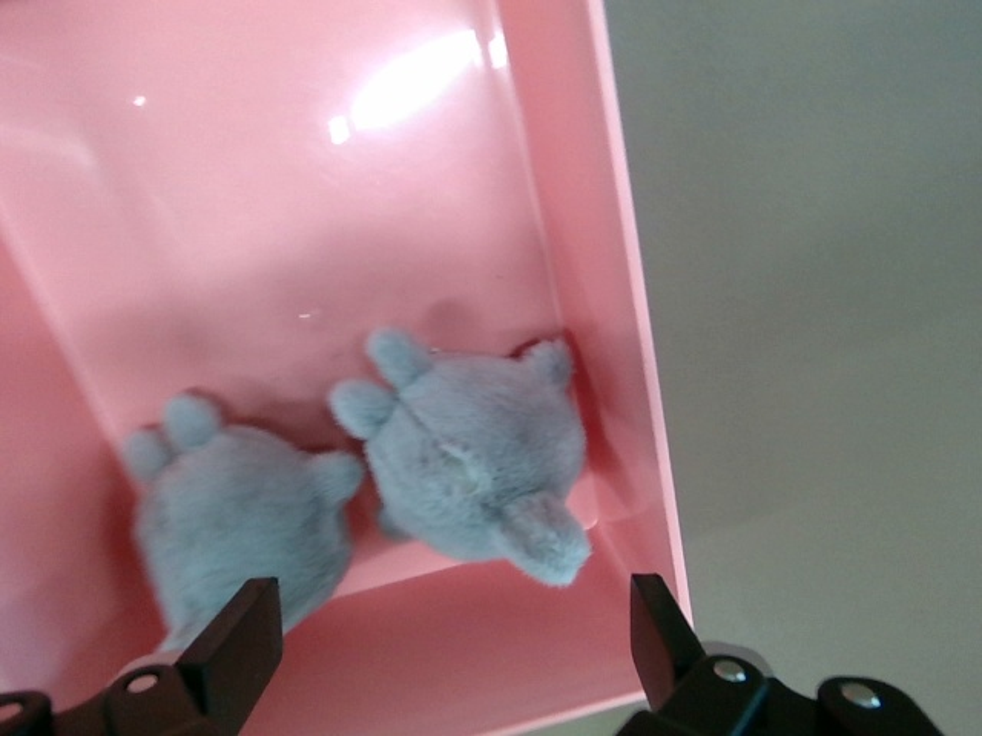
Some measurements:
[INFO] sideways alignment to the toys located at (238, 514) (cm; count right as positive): -9
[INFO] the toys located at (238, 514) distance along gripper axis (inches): 3
